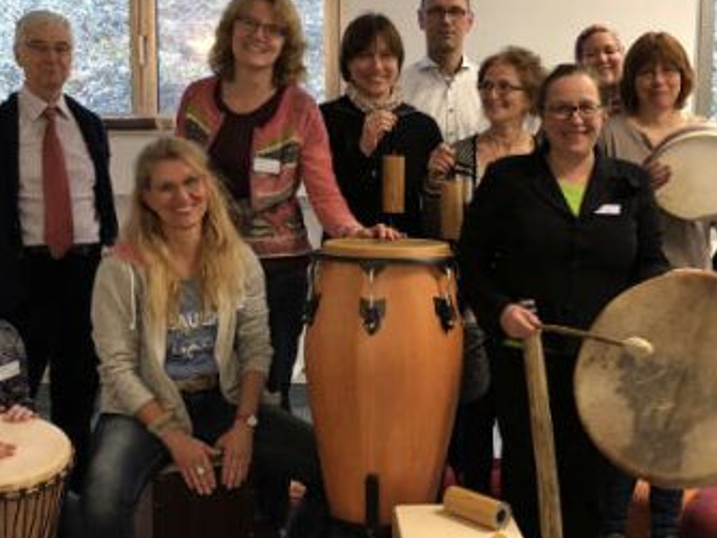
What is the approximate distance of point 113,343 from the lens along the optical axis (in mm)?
2772

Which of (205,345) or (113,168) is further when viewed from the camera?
(113,168)

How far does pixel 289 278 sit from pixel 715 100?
2.77 m

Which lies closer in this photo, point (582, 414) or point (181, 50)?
point (582, 414)

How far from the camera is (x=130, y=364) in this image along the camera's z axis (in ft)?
9.13

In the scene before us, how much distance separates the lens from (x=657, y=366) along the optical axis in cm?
225

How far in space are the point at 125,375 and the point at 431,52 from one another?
1306 mm

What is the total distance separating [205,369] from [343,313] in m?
0.47

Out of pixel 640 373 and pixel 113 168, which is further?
pixel 113 168

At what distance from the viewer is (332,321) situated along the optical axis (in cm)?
257

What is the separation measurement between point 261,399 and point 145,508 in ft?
1.26

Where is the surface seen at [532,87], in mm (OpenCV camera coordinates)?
(438, -457, 2864)

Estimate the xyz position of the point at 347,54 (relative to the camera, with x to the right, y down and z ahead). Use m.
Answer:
(-0.03, -0.57, 3.05)

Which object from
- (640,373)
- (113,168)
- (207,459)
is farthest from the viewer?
(113,168)

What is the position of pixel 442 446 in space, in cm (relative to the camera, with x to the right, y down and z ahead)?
(19, 40, 262)

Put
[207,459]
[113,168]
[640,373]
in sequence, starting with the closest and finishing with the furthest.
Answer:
[640,373] → [207,459] → [113,168]

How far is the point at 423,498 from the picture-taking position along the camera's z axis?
263 cm

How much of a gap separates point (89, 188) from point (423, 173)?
1043 millimetres

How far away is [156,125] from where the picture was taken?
513 centimetres

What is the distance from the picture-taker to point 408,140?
3.03 metres

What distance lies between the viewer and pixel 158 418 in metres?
2.73

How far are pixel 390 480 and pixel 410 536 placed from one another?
227 mm

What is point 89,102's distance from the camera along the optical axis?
206 inches
